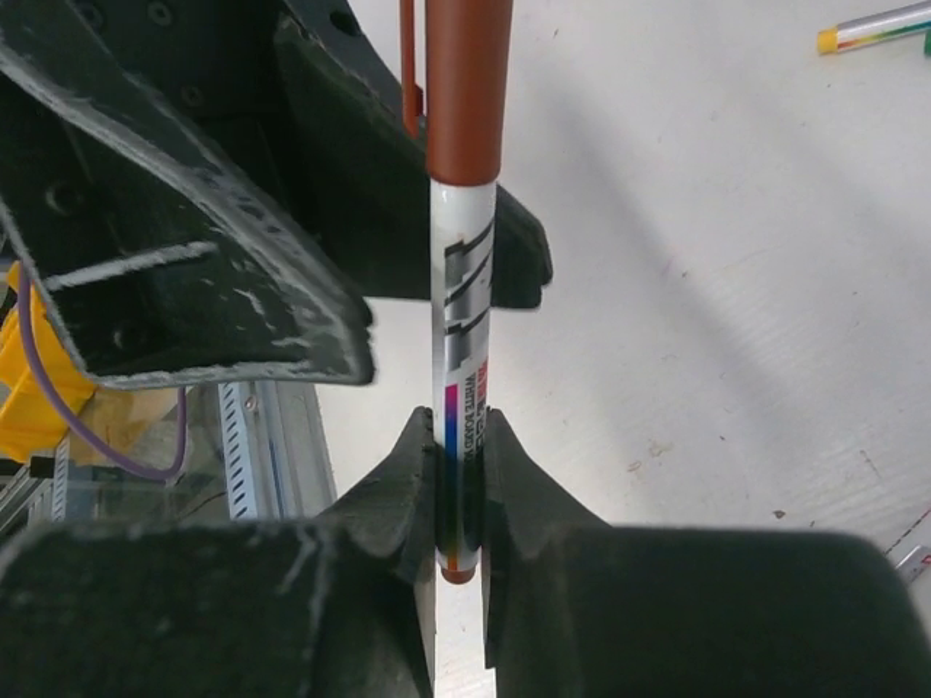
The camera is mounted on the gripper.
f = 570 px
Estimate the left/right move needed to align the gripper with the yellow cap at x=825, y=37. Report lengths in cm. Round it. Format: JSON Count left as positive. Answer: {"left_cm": -16}
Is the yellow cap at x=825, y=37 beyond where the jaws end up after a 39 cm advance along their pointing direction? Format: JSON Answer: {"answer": false}
